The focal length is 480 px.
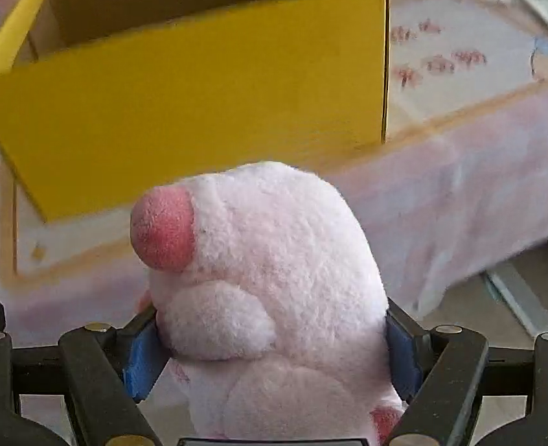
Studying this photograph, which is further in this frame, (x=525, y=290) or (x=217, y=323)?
(x=525, y=290)

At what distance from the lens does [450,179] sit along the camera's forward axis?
0.317 meters

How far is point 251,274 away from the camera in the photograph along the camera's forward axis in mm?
106

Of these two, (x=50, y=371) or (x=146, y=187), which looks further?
(x=146, y=187)

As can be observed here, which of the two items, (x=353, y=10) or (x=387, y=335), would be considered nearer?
(x=387, y=335)

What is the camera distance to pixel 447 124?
33.3 cm

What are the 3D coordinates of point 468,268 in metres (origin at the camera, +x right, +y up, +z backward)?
(0.177, -0.043, -0.417)

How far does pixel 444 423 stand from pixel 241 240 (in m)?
0.059

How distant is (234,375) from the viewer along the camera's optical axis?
0.340 ft

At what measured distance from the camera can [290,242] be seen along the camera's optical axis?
10.8cm

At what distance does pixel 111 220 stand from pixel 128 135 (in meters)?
0.065

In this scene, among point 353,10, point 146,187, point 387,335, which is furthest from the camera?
point 146,187

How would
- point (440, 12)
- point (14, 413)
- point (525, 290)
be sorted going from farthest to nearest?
point (525, 290)
point (440, 12)
point (14, 413)

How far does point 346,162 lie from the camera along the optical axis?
0.317 m

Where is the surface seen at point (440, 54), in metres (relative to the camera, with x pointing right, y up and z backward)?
(0.150, 0.149, -0.396)

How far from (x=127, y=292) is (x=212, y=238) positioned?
195mm

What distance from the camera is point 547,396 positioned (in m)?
0.067

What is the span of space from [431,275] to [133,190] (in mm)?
250

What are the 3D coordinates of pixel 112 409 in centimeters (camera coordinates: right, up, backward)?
(-2.4, -2.8, -6.7)

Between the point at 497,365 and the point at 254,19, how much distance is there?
0.208 m

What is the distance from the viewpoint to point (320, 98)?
283 mm

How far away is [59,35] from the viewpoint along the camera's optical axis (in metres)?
0.394
